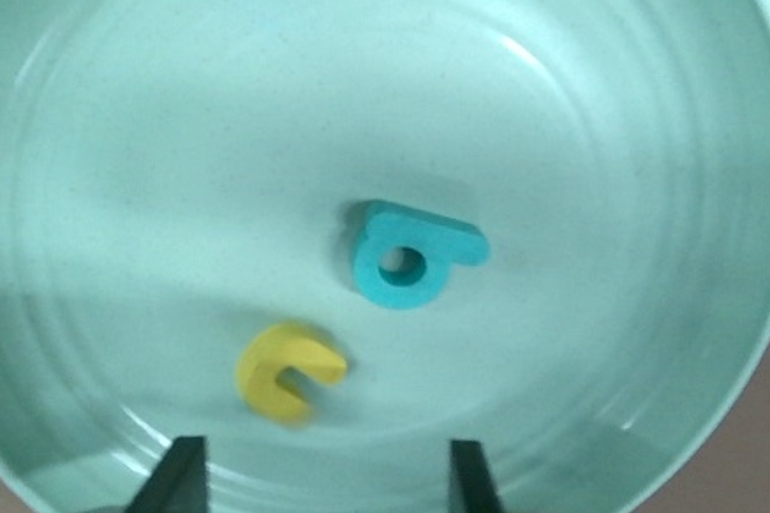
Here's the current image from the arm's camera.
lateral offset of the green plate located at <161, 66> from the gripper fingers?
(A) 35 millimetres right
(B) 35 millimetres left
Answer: (B)
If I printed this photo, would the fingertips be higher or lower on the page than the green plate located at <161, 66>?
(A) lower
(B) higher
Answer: (A)
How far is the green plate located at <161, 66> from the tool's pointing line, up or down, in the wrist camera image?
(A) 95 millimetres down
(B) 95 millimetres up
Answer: (B)
